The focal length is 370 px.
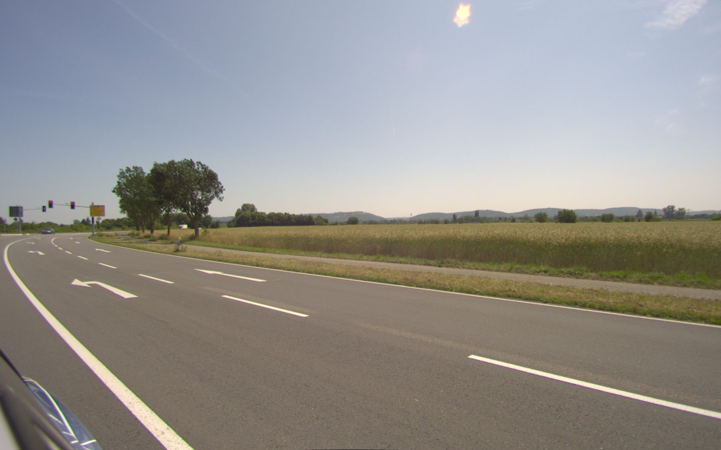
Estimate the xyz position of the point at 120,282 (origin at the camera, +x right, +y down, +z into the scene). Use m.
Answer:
(-6.80, 1.66, 10.85)

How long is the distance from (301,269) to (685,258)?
1268 cm

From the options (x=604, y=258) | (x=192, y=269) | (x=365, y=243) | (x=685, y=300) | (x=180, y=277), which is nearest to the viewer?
(x=685, y=300)

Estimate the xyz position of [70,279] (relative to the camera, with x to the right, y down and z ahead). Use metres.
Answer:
(-8.76, 1.68, 11.53)

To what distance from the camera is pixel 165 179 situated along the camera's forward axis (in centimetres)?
4097

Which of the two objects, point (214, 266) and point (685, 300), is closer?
point (685, 300)

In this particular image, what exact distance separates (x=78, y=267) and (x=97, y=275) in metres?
3.74

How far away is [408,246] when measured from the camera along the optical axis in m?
19.3

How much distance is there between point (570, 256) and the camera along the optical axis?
46.3 feet

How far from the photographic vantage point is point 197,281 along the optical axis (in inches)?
432

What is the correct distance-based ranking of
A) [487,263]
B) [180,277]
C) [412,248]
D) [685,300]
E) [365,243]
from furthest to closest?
[365,243] > [412,248] > [487,263] > [180,277] > [685,300]

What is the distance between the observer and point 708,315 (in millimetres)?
6334

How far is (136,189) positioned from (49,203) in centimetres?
1742

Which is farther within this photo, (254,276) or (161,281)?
(254,276)

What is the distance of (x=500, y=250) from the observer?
1622 centimetres

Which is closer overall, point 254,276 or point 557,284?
point 557,284

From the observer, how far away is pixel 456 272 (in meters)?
13.9

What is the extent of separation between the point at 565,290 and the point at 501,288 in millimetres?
1630

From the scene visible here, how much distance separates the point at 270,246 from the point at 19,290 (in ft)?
65.9

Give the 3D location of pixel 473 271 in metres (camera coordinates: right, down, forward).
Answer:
(4.51, 1.76, 14.29)

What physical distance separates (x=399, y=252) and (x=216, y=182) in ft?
104

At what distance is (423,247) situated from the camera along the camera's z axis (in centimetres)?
1882

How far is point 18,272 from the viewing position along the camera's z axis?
13.7 meters
